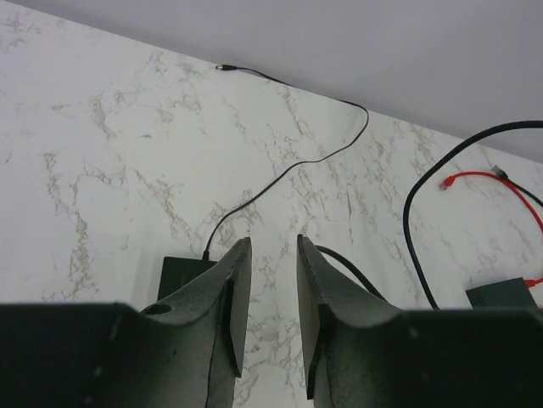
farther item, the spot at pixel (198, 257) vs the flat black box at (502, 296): The flat black box at (502, 296).
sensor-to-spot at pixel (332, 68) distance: 54 centimeters.
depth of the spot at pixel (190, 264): 34 centimeters.
